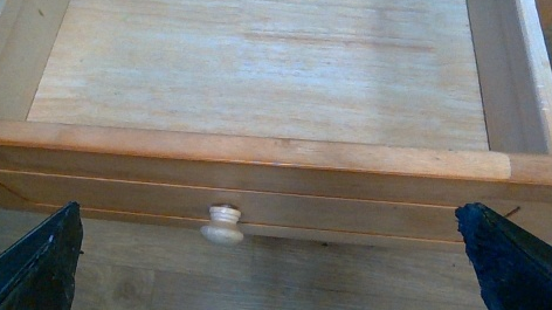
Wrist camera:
horizontal and vertical end effector correction for the knob @ (223,225) - Left 1.0 centimetres, then down 11.3 centimetres
the drawer @ (204,157) distance from lens - 21.0 centimetres
the knob @ (223,225) approach depth from the jaw tips - 11.4 centimetres
the drawer @ (204,157) lateral displacement from the jaws - Left 1.8 centimetres
